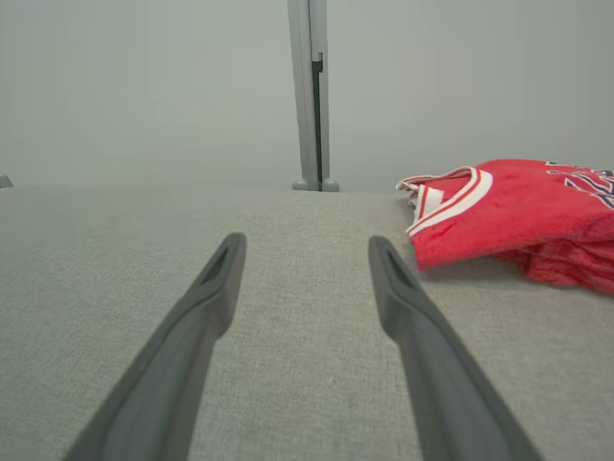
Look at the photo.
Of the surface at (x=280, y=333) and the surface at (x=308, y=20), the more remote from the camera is the surface at (x=308, y=20).
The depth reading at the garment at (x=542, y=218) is 21.9 cm.
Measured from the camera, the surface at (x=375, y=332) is 21.7 cm away.
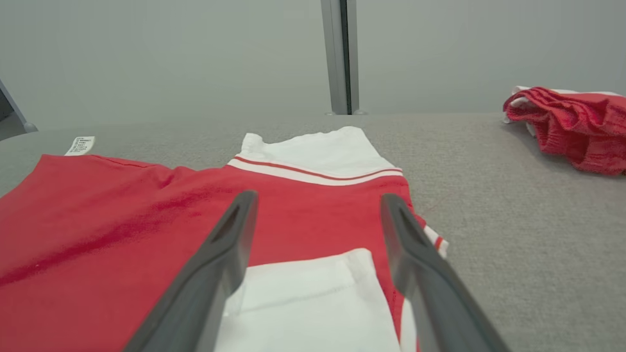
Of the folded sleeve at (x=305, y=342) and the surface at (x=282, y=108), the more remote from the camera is the surface at (x=282, y=108).
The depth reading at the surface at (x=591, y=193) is 23.0 cm.
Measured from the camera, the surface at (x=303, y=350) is 15.4 cm away.
